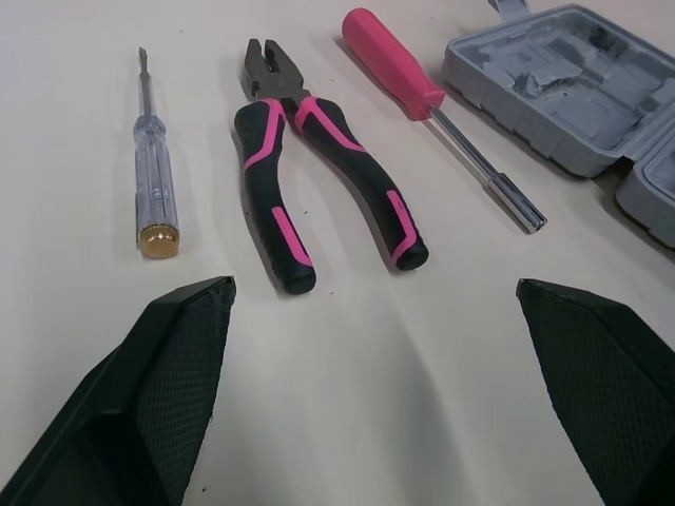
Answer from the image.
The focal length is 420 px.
| point (x=630, y=156) depth | 223 mm. |
| point (x=153, y=251) vs point (x=502, y=150) farther | Point (x=502, y=150). |
| point (x=594, y=355) depth value | 72 mm. |
| camera-nearest of point (x=355, y=461) and point (x=249, y=116) | Point (x=355, y=461). |
| distance point (x=355, y=461) to point (x=249, y=116) | 149 mm. |
